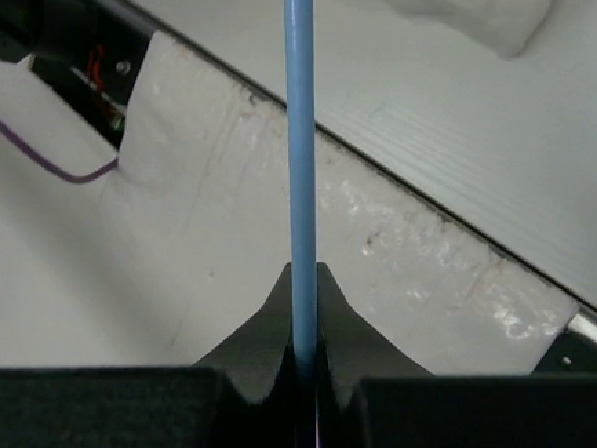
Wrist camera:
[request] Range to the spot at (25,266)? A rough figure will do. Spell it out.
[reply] Twenty-five inches.
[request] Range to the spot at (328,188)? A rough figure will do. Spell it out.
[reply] Fifteen inches.
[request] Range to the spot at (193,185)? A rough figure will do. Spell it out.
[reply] Eighteen inches.
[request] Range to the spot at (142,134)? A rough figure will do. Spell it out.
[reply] Twenty inches.
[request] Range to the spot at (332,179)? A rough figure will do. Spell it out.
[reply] Fifteen inches.
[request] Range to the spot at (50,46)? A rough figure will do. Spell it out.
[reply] Twenty inches.
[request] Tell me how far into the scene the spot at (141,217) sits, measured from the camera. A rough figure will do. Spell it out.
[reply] Twenty inches.
